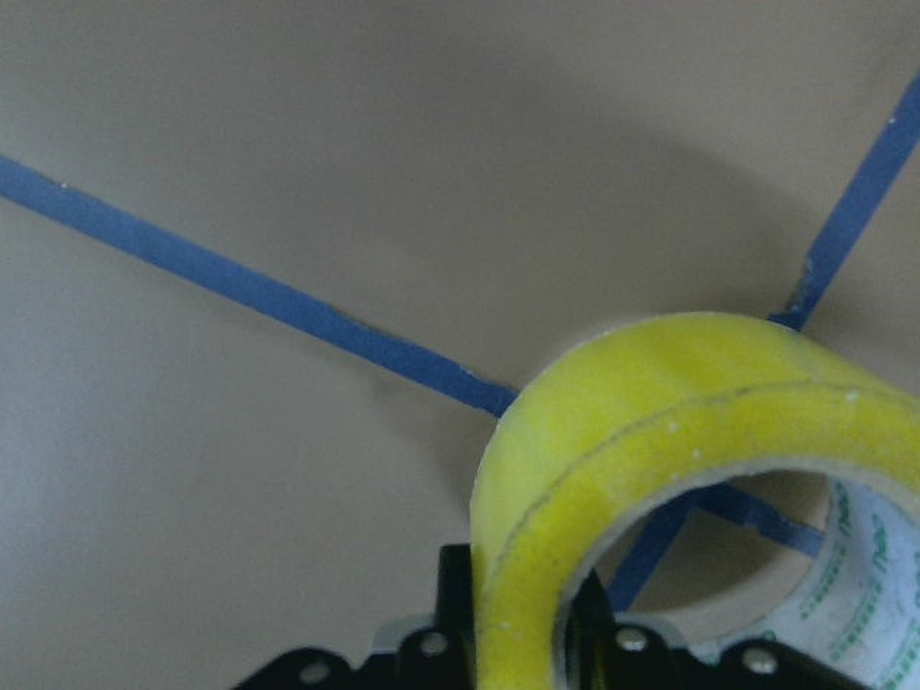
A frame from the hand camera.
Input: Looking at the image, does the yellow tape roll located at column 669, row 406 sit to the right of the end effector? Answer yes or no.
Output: Yes
